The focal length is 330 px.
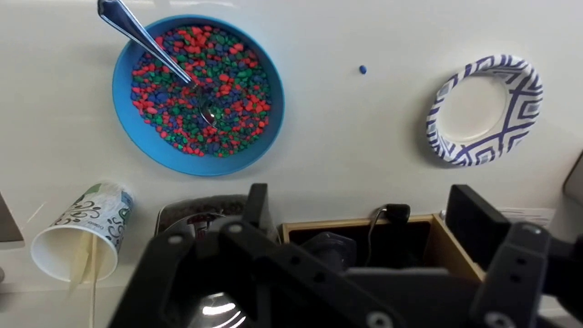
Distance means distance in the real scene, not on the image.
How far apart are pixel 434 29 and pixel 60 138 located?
478mm

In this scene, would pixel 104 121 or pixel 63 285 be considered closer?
pixel 104 121

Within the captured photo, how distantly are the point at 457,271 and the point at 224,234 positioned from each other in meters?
0.483

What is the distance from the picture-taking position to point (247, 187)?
487mm

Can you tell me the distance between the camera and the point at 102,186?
1.475 ft

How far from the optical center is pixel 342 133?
1.480 feet

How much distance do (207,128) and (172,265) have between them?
1.071 feet

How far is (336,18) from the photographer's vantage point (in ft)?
1.243

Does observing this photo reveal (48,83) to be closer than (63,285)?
Yes

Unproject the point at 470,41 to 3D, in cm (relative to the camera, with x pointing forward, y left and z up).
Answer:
(40.3, -21.3, 15.0)

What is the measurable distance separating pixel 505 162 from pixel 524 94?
11.1cm

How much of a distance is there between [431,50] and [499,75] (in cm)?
9.7

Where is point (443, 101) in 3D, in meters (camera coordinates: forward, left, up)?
(0.413, -0.185, 0.079)

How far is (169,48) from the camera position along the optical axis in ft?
1.141

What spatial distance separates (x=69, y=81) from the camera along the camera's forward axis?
38.9 centimetres

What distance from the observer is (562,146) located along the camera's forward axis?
19.39 inches

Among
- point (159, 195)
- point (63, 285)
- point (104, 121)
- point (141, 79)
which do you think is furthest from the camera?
point (63, 285)

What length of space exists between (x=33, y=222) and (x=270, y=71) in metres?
0.414

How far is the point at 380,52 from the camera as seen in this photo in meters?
0.402

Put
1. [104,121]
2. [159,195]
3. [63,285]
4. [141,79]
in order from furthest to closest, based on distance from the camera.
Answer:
[63,285] → [159,195] → [104,121] → [141,79]

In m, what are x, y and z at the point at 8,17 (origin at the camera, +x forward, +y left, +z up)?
(0.351, 0.299, 0.156)

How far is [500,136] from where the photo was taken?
46.4 cm

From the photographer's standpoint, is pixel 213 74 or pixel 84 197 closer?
pixel 213 74
